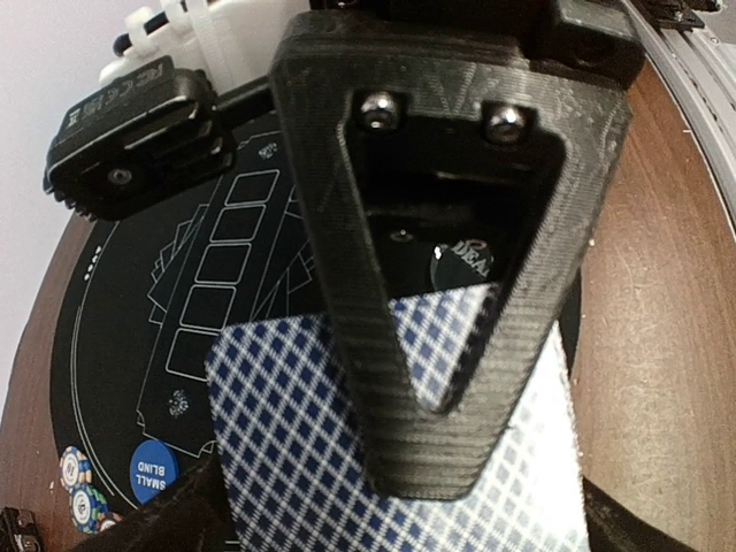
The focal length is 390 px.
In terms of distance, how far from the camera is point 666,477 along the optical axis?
0.450ft

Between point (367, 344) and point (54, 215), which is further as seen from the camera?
point (54, 215)

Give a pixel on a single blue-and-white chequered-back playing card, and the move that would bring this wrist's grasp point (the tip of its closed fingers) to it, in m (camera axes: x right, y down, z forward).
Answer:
[289, 461], offset (-0.017, -0.022, -0.031)

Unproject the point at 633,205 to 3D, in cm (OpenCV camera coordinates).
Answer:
(15.9, -5.1, 20.3)

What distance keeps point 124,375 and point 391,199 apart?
28.0 centimetres

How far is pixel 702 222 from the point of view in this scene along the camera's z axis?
18.2 cm

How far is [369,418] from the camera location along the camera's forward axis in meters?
0.06

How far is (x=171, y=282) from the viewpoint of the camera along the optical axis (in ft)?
0.93

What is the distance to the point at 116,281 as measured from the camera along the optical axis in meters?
0.31

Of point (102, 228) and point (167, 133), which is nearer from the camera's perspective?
point (167, 133)

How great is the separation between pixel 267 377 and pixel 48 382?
40.0 centimetres

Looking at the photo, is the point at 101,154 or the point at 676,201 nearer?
the point at 101,154

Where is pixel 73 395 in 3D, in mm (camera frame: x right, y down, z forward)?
(-279, 98, 269)

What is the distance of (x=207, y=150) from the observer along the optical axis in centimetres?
8.9

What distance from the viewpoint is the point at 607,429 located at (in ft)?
0.52

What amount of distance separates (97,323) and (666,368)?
43.3cm

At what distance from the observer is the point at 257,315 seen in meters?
0.24

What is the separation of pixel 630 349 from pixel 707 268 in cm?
7.6
